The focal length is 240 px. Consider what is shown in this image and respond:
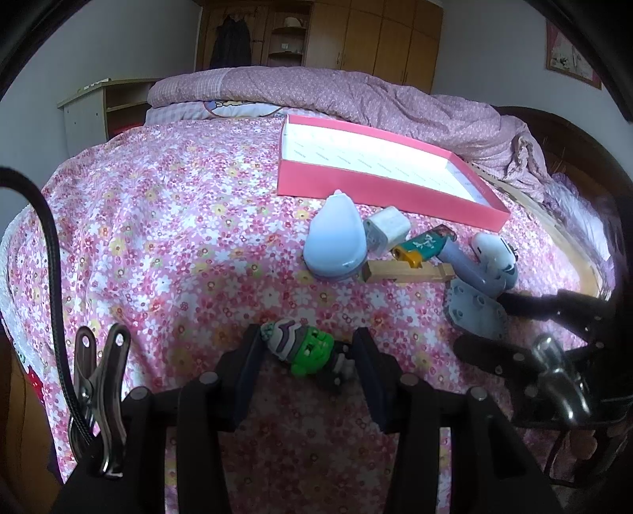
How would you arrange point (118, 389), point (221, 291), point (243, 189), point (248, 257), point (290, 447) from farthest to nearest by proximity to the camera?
1. point (243, 189)
2. point (248, 257)
3. point (221, 291)
4. point (290, 447)
5. point (118, 389)

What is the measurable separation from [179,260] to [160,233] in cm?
3.9

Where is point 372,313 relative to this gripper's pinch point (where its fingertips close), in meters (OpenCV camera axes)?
(0.041, -0.009, 0.011)

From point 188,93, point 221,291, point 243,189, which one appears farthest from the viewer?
point 188,93

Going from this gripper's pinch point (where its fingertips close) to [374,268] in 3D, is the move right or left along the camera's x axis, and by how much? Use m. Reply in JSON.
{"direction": "right", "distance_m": 0.044}

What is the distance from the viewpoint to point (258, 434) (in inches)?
3.57

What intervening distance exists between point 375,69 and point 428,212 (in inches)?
119.37

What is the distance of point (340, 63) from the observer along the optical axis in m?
2.005

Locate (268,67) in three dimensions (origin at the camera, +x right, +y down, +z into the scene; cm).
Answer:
(-13.8, -75.0, 65.2)

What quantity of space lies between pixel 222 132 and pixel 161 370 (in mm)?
391

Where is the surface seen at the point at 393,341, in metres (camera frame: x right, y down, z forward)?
(0.051, 0.042, 0.131)

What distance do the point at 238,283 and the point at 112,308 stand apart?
0.082 meters

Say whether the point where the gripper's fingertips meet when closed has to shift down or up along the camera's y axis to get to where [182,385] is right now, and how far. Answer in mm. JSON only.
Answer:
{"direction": "down", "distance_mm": 22}

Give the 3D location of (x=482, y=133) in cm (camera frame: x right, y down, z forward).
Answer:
(58.7, -45.6, 55.0)

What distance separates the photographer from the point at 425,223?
0.212 metres

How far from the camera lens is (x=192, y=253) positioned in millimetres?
152

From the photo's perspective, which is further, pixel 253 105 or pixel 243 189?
pixel 253 105

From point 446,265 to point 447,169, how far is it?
0.272 m

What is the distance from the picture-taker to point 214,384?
0.237ft

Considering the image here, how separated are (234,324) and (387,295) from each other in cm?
9.7

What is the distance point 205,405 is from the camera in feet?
0.204

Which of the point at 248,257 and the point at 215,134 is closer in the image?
the point at 248,257

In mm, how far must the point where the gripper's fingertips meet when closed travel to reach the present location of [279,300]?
24

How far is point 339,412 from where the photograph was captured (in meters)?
0.103

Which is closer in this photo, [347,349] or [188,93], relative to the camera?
[347,349]

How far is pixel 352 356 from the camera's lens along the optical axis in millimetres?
112

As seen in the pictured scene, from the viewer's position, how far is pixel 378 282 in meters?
0.156
